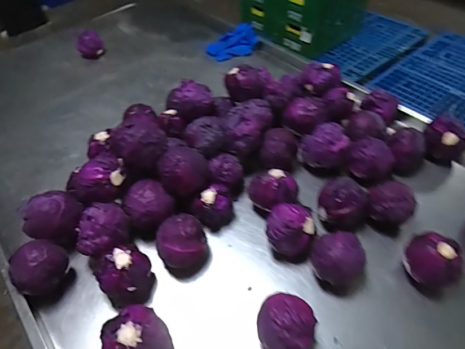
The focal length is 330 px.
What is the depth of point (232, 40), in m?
1.317
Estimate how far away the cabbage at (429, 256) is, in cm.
66.2
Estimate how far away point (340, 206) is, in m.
0.711
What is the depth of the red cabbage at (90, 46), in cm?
135.3
